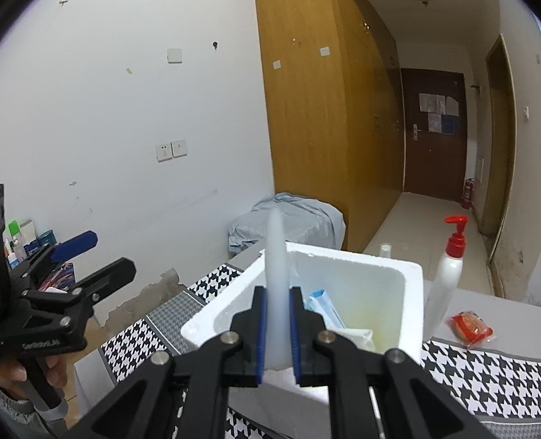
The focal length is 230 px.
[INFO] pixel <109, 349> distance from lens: 0.30 m.
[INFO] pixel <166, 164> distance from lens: 1.04 m.
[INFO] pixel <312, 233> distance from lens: 1.23 m.
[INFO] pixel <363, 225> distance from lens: 1.73 m.
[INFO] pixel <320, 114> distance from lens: 1.27 m.
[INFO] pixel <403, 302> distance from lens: 0.16 m.
